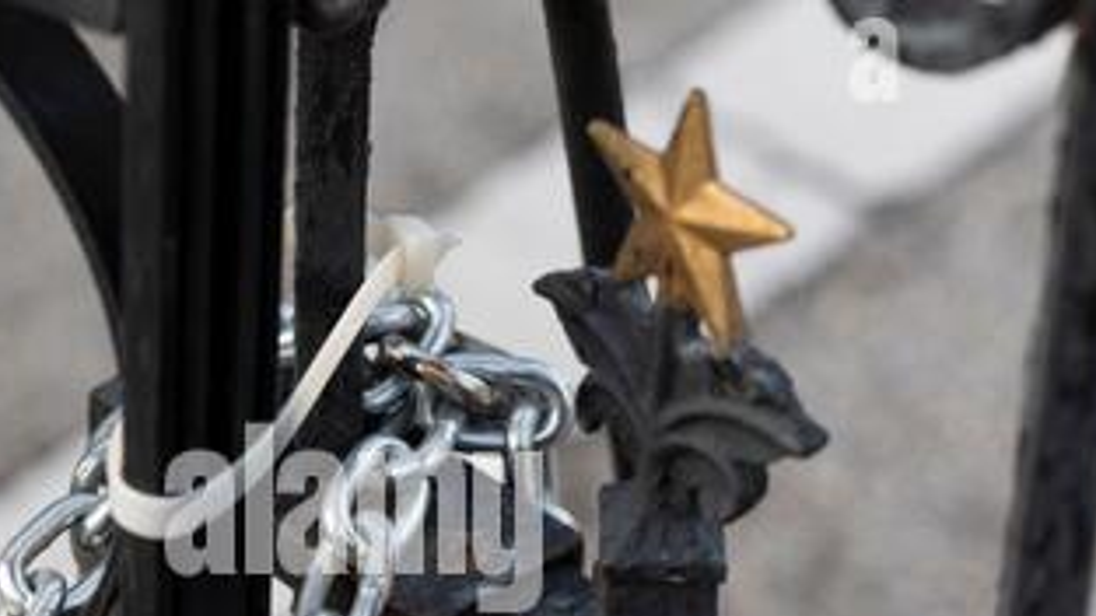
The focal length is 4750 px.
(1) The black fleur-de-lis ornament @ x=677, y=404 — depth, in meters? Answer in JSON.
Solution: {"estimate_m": 1.454}
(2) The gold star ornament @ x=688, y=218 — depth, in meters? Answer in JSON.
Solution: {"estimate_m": 1.405}
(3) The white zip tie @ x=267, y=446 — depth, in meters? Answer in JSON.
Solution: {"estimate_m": 1.499}
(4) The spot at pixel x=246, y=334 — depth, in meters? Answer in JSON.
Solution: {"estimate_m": 1.479}
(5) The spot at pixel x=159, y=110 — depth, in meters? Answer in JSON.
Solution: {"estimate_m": 1.421}
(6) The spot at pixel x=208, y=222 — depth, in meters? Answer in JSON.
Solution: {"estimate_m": 1.447}
